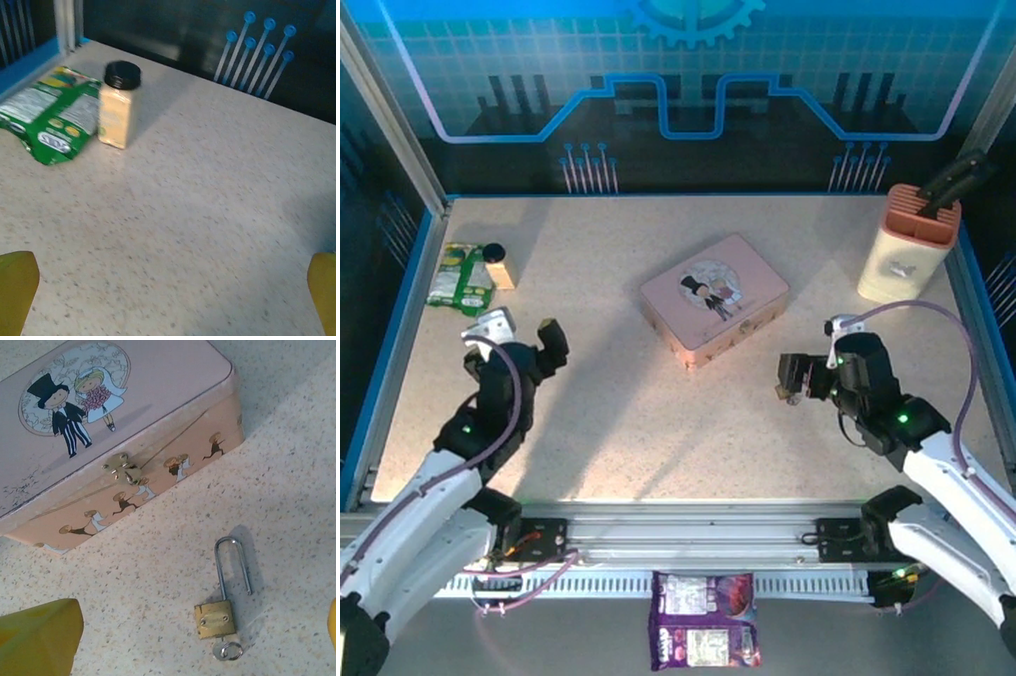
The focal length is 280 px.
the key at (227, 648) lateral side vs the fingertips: right
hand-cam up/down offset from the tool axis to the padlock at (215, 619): down by 9.7 centimeters
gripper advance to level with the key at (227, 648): 7.4 centimeters
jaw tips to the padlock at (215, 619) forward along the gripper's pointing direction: 8.5 centimeters
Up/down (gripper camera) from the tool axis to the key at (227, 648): down
